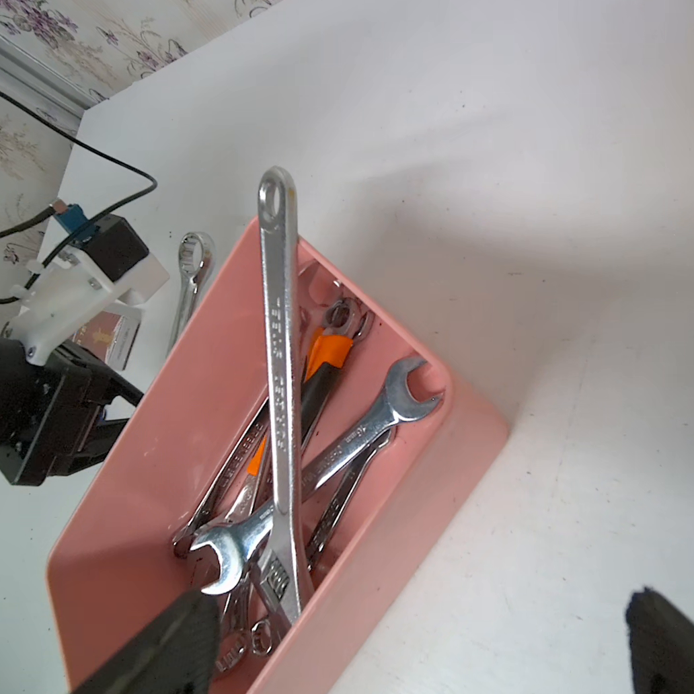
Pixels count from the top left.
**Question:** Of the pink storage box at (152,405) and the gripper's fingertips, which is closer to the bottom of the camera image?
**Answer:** The gripper's fingertips are nearer the bottom of the camera image than the pink storage box at (152,405).

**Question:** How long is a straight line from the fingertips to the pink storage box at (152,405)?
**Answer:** The Euclidean distance from the gripper fingertips to the pink storage box at (152,405) is 23.5 cm.

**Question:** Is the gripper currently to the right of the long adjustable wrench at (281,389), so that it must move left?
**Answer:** yes

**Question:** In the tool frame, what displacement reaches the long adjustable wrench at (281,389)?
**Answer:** In the gripper's frame, the offset from the fingertips to the long adjustable wrench at (281,389) is 6.4 cm left, 2.6 cm down and 13.4 cm forward.

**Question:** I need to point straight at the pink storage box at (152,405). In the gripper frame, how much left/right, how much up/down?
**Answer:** The in-plane displacement from the gripper axis to the pink storage box at (152,405) amounts to 15.4 cm left and 5.6 cm down.

